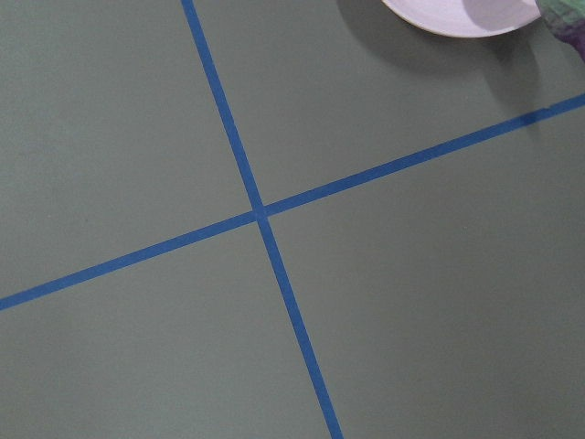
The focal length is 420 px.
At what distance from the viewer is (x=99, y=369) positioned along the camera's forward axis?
387 mm

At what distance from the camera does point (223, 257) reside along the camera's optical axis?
38.3 cm

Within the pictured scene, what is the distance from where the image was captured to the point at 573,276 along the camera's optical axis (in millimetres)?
371

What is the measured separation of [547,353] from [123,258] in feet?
1.27

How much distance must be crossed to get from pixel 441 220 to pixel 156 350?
281 millimetres

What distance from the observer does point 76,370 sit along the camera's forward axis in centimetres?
38.8

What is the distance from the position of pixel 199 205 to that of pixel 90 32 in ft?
0.63

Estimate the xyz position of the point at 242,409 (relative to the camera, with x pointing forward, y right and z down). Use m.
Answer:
(0.381, -0.045, 0.169)

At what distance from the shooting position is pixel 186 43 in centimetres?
38.8

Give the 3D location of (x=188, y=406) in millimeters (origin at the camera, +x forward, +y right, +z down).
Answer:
(383, -94, 167)

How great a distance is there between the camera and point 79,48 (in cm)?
39.2

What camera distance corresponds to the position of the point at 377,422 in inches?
14.80

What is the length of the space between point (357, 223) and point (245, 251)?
104 mm

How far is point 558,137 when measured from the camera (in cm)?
37.3

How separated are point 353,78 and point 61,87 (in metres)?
0.27

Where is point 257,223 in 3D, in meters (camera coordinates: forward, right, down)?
(0.383, -0.032, 0.002)

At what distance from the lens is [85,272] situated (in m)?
0.39

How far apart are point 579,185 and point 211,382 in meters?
0.37
